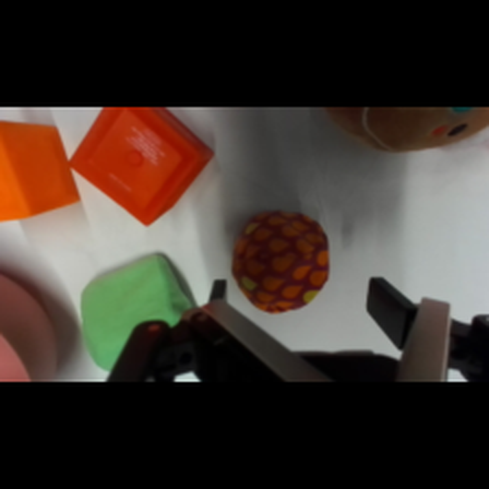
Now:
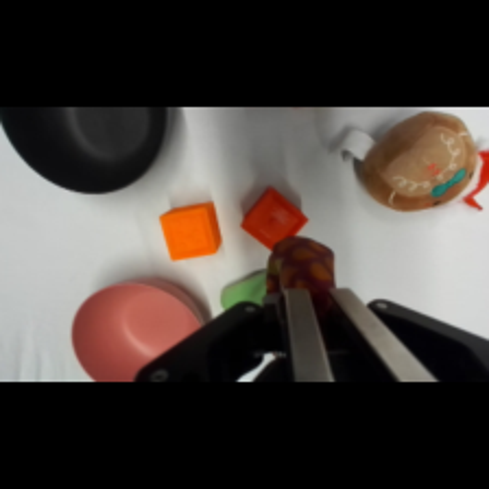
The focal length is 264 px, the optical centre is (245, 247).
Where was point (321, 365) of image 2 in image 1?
on the gripper
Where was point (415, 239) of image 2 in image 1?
[406, 213]
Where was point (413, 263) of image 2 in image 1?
[399, 253]
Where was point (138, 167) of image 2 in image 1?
out of view
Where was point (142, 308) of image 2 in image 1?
out of view
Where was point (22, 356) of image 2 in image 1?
out of view
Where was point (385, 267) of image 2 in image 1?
[353, 258]
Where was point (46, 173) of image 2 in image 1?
out of view
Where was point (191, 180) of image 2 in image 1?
out of view
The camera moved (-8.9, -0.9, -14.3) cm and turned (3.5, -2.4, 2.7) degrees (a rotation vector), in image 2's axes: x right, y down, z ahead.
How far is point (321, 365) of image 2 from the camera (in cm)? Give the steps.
Same point in image 1: it moves with the camera, so can't triangulate
Depth by eye: about 7.2 cm
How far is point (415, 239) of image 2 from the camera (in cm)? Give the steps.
Same point in image 1: (406, 213)
Lens distortion: small
With the camera's turn undone = (406, 213) rotated by (-3.5, 2.4, -2.7) degrees = (419, 221)
Disparity in y = 221 - 239 = -18 px
Pixels from centre = 221 - 247 = -26 px
Depth = (focal length * move down - pixels from centre * move ahead) / disparity = (264 * (-0.9) - (-26) * (-14.3)) / (-18) = (-237.6 - 371.8) / (-18) = -609.4 / (-18) = 33.9 cm
